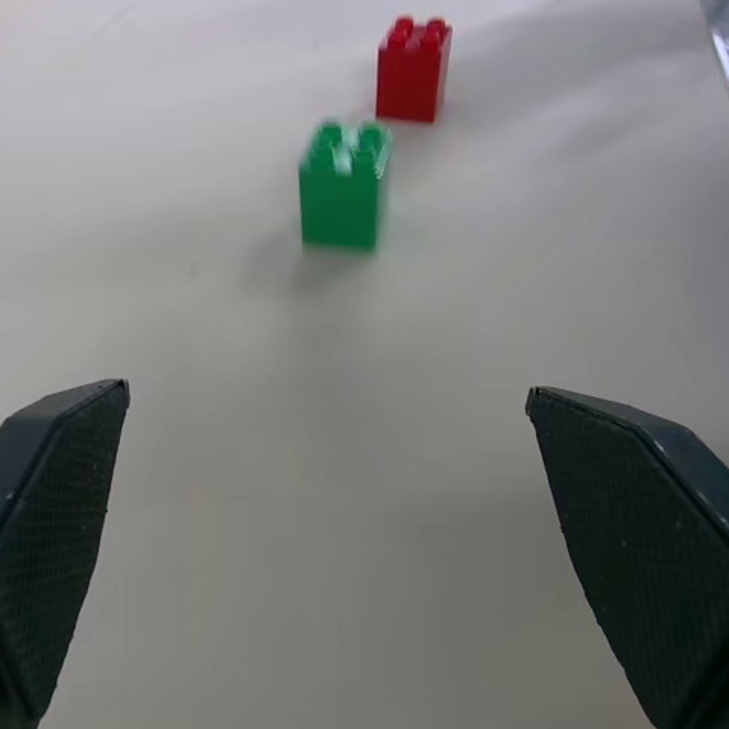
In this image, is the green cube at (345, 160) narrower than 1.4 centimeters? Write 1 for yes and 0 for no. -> 0
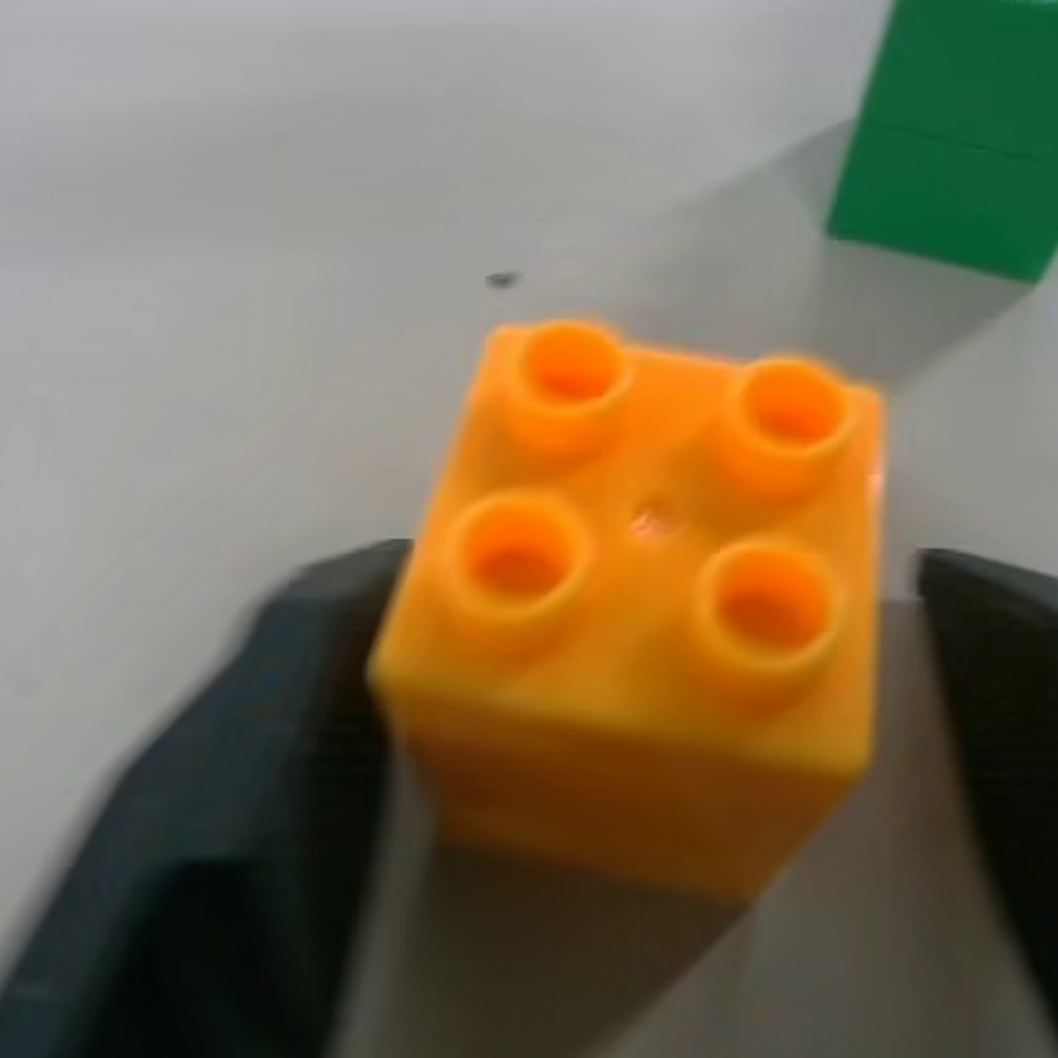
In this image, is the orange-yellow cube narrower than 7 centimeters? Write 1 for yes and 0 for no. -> 1
